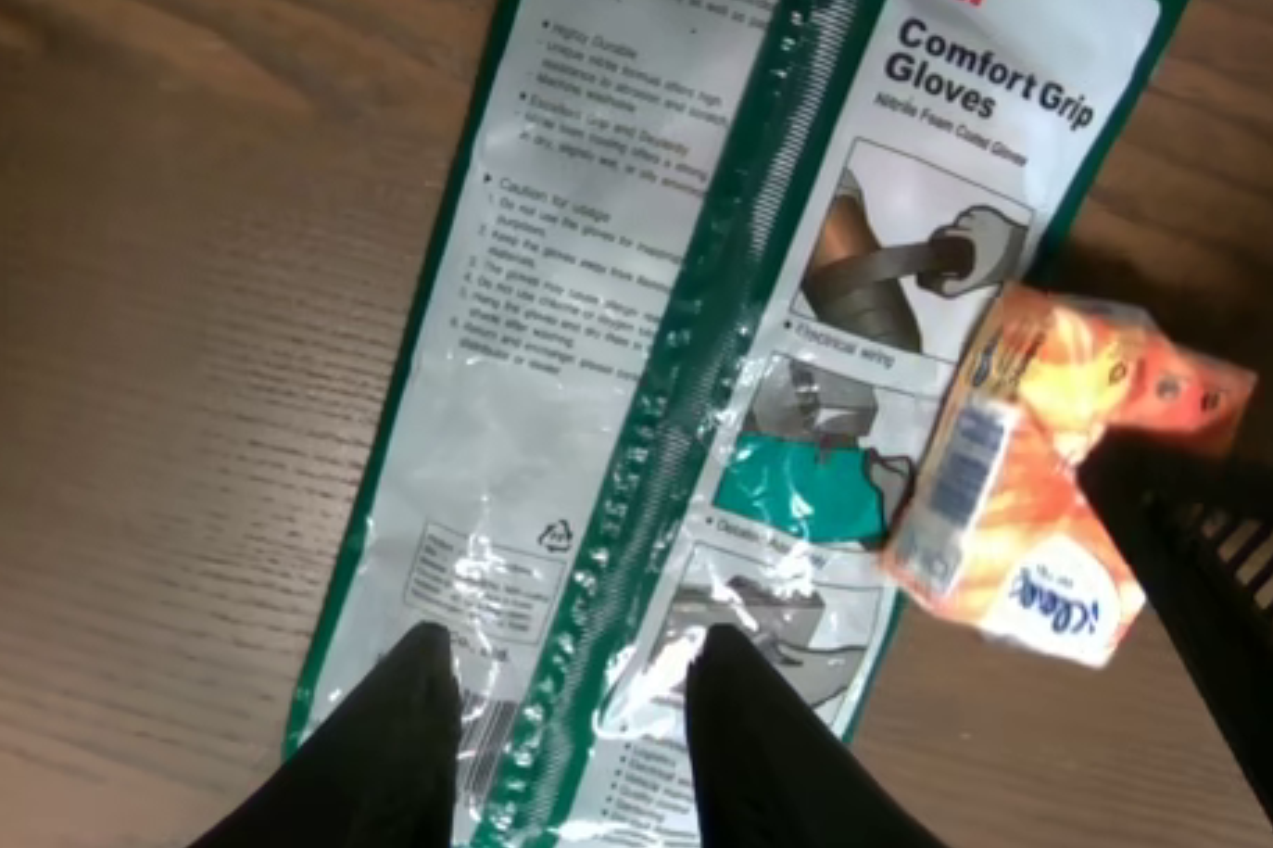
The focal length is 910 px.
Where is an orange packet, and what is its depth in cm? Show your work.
Position in the image: (1007, 563)
Opposite edges: (1001, 638), (1133, 310)
Size in pixels = √((1133 − 1001)² + (638 − 310)²) = 354 px
True size ≈ 7.5 cm
Depth = focal length × true size ÷ size in pixels = 910 × 7.5 ÷ 354 = 19.3 cm
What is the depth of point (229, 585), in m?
0.22
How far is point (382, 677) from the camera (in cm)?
8.0
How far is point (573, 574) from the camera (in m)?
0.21
